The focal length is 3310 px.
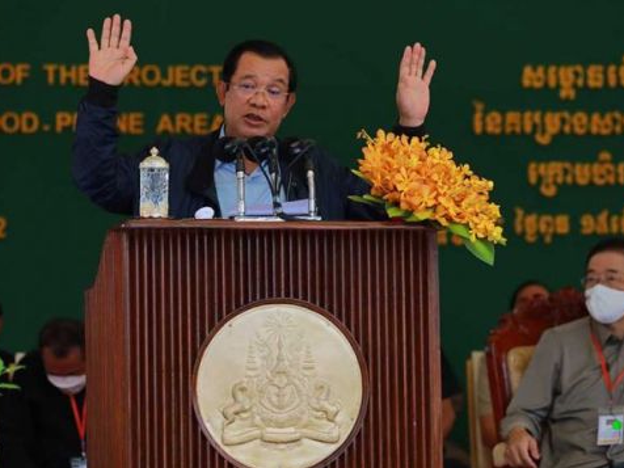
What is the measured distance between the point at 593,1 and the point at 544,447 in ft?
16.5

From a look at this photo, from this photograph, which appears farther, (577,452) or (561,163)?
(561,163)

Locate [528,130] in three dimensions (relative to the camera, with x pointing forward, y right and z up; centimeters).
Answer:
(1601, 105, 50)

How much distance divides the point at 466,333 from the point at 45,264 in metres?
2.09

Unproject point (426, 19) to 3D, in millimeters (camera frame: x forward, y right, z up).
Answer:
(16059, 557, 1044)

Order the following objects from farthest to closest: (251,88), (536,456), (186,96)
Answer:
(186,96) > (536,456) > (251,88)

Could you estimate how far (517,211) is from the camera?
633 inches

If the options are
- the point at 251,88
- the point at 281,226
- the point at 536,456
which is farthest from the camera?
the point at 536,456

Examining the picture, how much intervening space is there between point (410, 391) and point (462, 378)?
9.11 meters

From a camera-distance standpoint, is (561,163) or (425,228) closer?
(425,228)

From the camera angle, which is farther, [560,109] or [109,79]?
[560,109]

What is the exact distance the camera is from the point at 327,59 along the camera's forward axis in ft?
52.3

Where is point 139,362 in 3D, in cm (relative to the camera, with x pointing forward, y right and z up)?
(670, -35, -26)

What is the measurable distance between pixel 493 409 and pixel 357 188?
4.04m

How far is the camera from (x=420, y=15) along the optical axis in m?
16.1

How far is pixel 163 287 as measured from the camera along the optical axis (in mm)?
6747

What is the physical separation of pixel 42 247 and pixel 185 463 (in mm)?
8971

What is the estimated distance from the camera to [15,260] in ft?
51.0

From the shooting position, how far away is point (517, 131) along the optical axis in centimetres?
1603

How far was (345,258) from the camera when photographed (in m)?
6.92

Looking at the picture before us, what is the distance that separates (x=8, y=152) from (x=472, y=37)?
2.34m

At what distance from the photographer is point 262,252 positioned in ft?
22.4

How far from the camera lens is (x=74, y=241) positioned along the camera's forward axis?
15670mm
